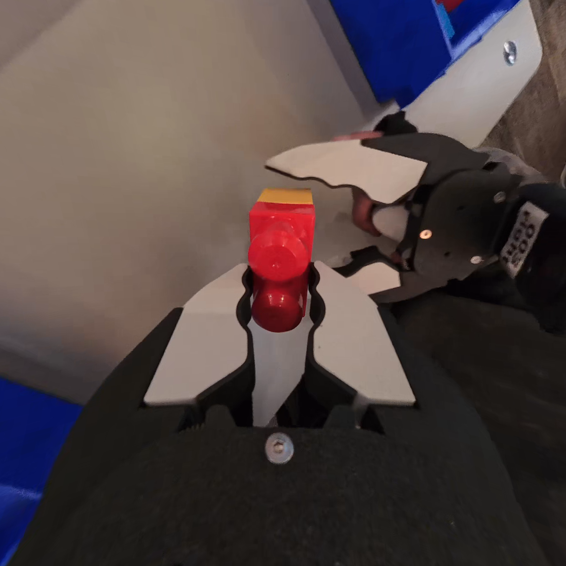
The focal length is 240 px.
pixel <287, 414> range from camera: 472 mm
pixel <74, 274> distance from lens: 224 mm
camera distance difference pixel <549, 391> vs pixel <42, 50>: 74 mm
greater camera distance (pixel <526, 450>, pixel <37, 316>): Pixel <526, 450>
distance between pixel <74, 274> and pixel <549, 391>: 515 mm
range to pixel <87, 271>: 228 mm
